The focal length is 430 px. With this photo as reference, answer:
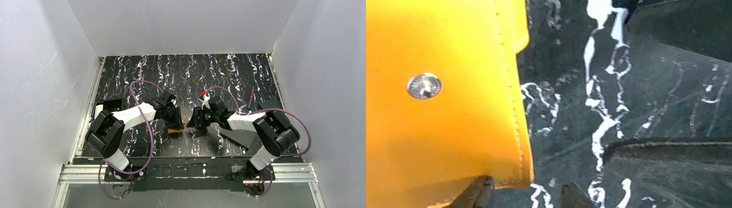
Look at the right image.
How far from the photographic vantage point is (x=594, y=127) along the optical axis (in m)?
0.208

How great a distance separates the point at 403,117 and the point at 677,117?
0.557ft

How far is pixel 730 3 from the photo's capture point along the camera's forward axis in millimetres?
158

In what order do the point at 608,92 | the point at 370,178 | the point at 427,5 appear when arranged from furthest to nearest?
the point at 608,92, the point at 370,178, the point at 427,5

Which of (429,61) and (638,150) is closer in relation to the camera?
(429,61)

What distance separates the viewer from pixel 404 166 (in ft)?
0.422

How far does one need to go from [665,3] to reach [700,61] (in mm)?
72

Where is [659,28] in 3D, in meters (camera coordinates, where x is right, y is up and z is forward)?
(0.044, 0.030, 0.175)

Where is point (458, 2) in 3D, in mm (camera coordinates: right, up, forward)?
(-21, 23, 101)

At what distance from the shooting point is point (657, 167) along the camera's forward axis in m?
0.134

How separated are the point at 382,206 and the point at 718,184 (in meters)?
0.107

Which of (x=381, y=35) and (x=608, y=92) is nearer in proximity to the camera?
(x=381, y=35)

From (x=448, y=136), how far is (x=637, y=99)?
11.5 cm

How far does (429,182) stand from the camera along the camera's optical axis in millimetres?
136

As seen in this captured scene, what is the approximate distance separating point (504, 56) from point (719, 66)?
0.162 metres

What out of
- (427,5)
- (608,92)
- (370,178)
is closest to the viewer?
(427,5)

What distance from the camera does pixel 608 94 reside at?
200 mm

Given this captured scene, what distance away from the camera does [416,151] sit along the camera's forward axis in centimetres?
12.6

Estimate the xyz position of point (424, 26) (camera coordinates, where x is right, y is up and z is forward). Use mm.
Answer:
(-30, 18, 102)

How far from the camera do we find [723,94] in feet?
0.848

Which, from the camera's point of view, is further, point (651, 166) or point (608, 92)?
point (608, 92)

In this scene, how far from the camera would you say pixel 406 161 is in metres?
0.128

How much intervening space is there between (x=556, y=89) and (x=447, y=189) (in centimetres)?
6.4
